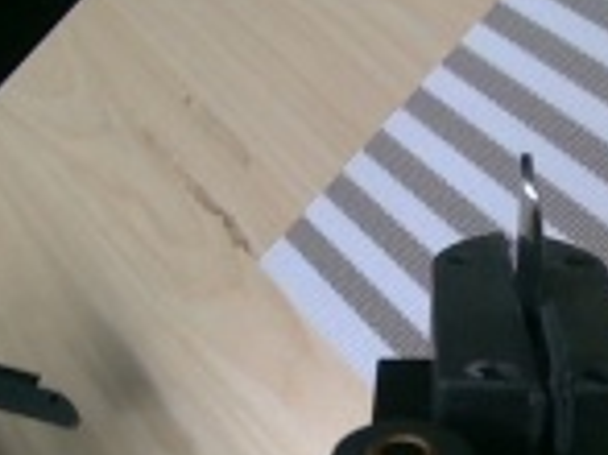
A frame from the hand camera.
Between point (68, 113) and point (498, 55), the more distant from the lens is point (68, 113).
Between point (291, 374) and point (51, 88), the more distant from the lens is point (51, 88).
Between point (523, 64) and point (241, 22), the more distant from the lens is point (241, 22).
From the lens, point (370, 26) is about 15 inches away.
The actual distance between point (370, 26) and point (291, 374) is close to 6 inches.
